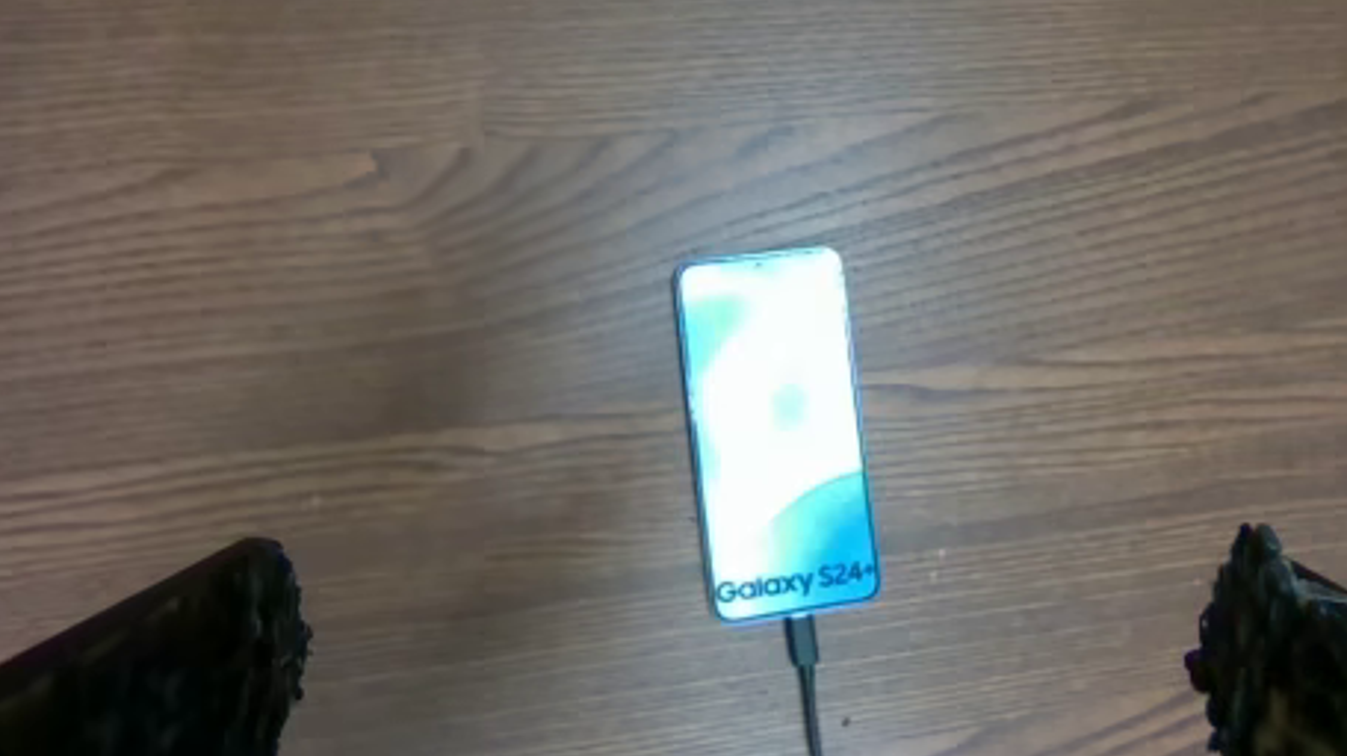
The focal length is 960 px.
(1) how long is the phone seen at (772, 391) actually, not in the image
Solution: 15.8 cm.
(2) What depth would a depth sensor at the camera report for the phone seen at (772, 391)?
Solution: 42.7 cm.
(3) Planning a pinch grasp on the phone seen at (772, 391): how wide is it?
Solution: 7.5 cm.
